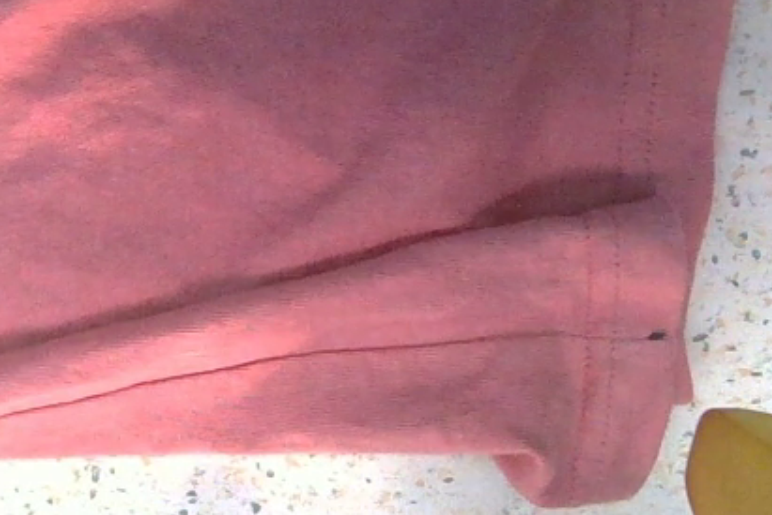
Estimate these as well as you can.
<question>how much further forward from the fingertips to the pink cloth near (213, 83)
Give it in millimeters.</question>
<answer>106 millimeters.</answer>
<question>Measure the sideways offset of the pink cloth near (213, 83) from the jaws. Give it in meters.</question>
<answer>Left by 0.03 meters.</answer>
